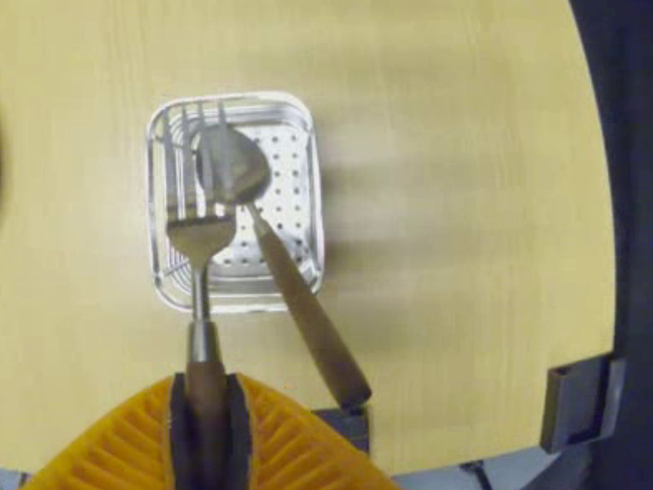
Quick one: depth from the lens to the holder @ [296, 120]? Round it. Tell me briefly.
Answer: The camera is 31 centimetres from the holder @ [296, 120].
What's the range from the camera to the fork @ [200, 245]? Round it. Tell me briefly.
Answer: The camera is 16 centimetres from the fork @ [200, 245].
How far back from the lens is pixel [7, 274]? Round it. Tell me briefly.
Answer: Estimated at 32 centimetres.
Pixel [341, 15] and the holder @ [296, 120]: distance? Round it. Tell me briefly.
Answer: Just about 9 centimetres.
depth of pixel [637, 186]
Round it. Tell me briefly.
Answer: Around 39 centimetres.
